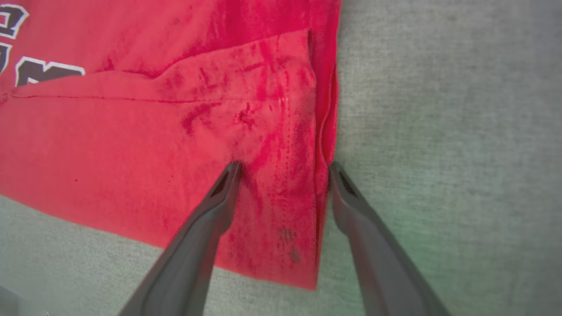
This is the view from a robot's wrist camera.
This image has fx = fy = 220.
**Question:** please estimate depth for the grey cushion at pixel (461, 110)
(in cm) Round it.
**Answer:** The depth is 8 centimetres.

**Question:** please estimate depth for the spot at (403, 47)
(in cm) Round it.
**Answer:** The depth is 9 centimetres.

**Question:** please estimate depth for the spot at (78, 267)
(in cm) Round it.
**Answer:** The depth is 14 centimetres.

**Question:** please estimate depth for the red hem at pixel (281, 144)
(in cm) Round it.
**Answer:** The depth is 10 centimetres.

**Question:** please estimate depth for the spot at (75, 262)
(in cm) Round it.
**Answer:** The depth is 14 centimetres.

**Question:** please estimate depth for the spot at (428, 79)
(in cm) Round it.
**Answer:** The depth is 8 centimetres.

